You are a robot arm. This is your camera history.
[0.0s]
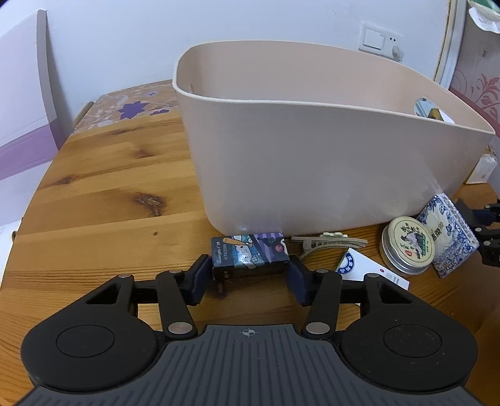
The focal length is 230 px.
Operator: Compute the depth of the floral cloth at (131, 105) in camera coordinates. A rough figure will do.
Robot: 0.38 meters
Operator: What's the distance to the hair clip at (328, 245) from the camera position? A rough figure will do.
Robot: 0.17 meters
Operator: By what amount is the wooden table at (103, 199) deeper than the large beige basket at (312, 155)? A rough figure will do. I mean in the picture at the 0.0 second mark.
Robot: 0.10 meters
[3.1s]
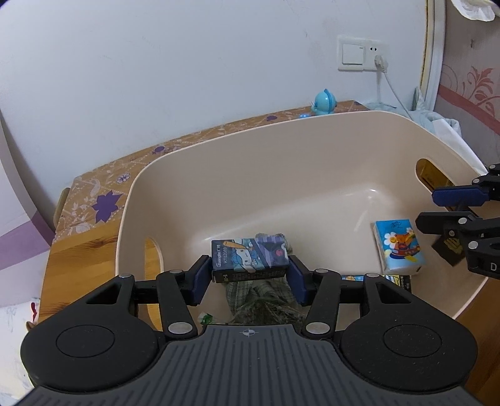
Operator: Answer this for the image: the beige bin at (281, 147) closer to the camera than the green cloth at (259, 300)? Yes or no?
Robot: no
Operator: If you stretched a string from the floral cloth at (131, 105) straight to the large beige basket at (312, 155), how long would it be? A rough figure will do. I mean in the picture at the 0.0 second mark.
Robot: 0.40 meters
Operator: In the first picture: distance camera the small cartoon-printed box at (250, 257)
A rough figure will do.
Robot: 0.14 meters
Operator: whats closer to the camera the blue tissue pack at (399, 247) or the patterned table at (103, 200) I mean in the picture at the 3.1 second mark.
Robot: the blue tissue pack
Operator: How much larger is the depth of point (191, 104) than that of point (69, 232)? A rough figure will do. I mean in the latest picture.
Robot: 0.13 meters
